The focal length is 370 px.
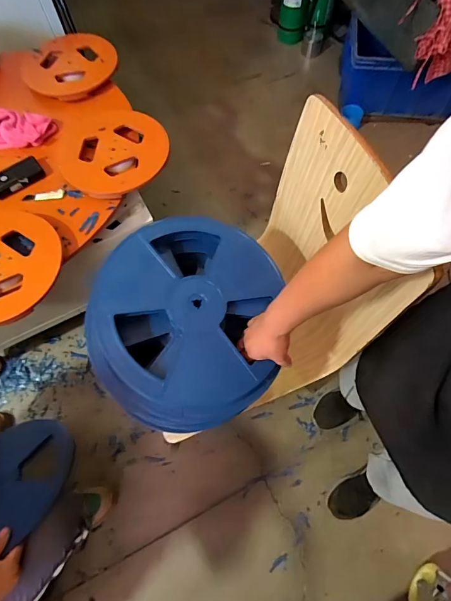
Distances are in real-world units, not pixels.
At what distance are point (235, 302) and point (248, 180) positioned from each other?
3.006 ft

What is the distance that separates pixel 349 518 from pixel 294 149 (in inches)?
36.95

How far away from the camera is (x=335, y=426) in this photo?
1111 mm

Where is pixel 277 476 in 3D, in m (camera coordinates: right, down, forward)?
(0.149, 0.505, 1.091)

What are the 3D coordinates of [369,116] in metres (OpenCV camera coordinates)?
(0.584, -0.751, 1.489)

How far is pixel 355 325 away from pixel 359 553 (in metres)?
0.724

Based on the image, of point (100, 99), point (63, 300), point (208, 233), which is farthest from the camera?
point (63, 300)

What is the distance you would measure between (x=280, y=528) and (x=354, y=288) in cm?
88.3

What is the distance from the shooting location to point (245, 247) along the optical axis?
0.658m

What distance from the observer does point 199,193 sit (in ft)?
4.723

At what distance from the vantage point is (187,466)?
110.6 centimetres

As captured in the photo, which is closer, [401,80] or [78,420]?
[78,420]

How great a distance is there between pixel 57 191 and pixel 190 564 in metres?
1.019

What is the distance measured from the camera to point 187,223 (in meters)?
0.651

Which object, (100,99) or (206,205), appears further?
(206,205)

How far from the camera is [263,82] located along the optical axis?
1.551 metres

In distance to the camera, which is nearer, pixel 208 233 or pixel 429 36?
pixel 208 233

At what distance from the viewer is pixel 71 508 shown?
2.486ft

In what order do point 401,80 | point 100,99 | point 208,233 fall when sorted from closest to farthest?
point 208,233, point 100,99, point 401,80

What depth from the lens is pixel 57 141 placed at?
947 millimetres

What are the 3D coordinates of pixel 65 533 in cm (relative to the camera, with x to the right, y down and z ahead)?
(-30.4, 44.4, 72.6)

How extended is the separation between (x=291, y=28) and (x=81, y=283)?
4.734ft

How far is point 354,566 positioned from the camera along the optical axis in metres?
1.001
